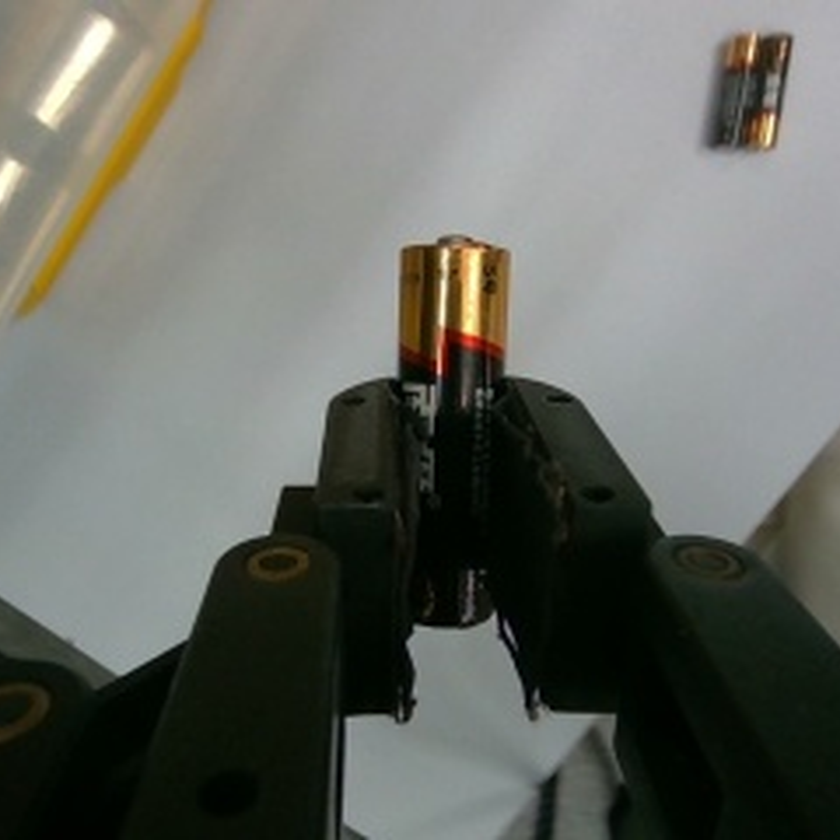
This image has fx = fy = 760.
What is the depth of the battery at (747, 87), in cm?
32.9
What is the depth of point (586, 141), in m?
0.359
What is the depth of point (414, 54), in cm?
35.0
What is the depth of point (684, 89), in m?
0.356
